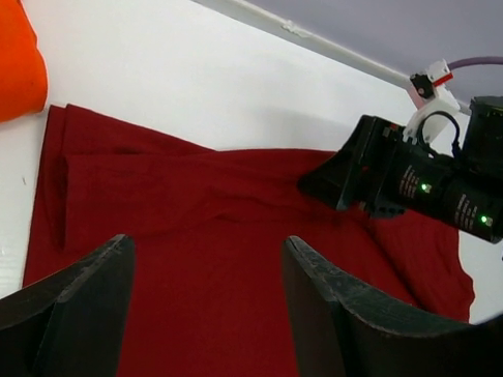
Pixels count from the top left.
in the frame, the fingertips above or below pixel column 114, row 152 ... Below.
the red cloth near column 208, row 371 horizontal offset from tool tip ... Left: 0.9 cm.
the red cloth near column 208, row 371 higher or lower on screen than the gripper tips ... Lower.
